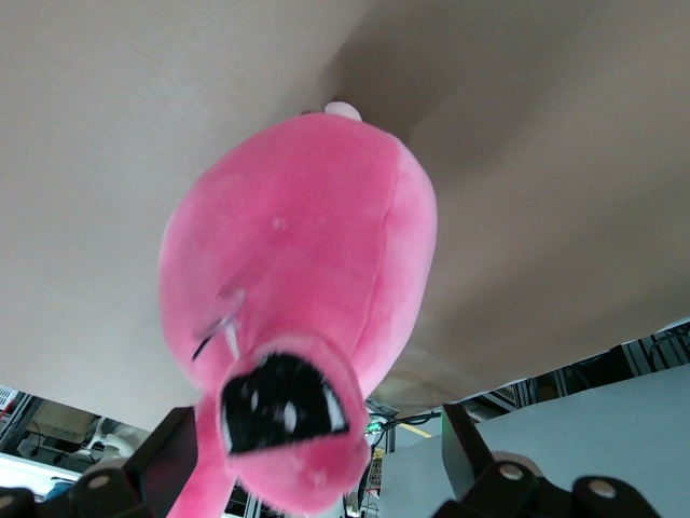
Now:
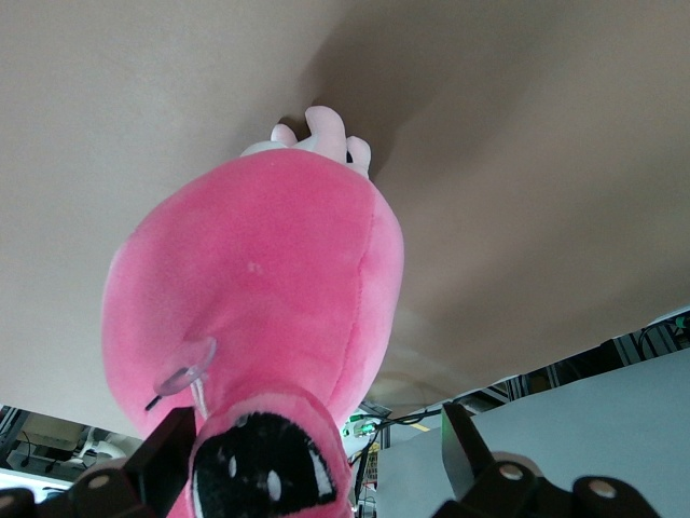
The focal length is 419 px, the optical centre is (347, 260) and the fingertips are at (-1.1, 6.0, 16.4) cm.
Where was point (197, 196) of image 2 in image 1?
[230, 162]
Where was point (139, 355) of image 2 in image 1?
[185, 310]
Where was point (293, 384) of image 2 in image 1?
[314, 330]
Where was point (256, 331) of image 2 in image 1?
[281, 284]
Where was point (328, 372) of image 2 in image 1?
[352, 322]
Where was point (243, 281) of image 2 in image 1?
[269, 237]
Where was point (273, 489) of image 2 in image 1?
[288, 421]
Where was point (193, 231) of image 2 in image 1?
[226, 194]
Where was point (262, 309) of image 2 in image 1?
[287, 262]
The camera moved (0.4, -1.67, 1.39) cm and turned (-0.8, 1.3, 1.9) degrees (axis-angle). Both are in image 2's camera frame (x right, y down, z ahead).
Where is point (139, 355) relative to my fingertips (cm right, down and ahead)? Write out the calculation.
Same point in image 1: (185, 310)
Lens distortion: small
Without the rotation = (185, 310) rotated by (0.8, -1.3, -1.9) degrees = (176, 310)
Disparity in y = 310 - 355 = -45 px
Pixels from centre = 310 - 260 = 50 px
Depth = (focal length * move down - pixels from centre * move ahead) / disparity = (419 * (-1.67) - 50 * 1.39) / (-45) = (-699.73 - 69.5) / (-45) = -769.23 / (-45) = 17.1 cm
Right of the camera = (x - centre x) * depth / focal length = (139 - 347) * 17.1 / 419 = -8.5 cm
Down from the camera = (y - centre y) * depth / focal length = (355 - 260) * 17.1 / 419 = 3.9 cm
Offset = (right, down, depth) - fingertips = (-8.5, 3.9, 17.1) - (-1.1, 6.0, 16.4) = (-7.4, -2.1, 0.7) cm
Between the fingers? no
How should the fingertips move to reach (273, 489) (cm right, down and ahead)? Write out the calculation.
Same point in image 1: (288, 421)
Lens distortion: small
Without the rotation = (288, 421) rotated by (0.8, -1.3, -1.9) degrees = (284, 417)
Disparity in y = 417 - 489 = -72 px
Pixels from centre = 417 - 260 = 157 px
Depth = (focal length * move down - pixels from centre * move ahead) / disparity = (419 * (-1.67) - 157 * 1.39) / (-72) = (-699.73 - 218.23) / (-72) = -917.96 / (-72) = 12.7 cm
Right of the camera = (x - centre x) * depth / focal length = (273 - 347) * 12.7 / 419 = -2.2 cm
Down from the camera = (y - centre y) * depth / focal length = (489 - 260) * 12.7 / 419 = 6.9 cm
Offset = (right, down, depth) - fingertips = (-2.2, 6.9, 12.7) - (-1.1, 6.0, 16.4) = (-1.1, 0.9, -3.7) cm
Between the fingers? maybe
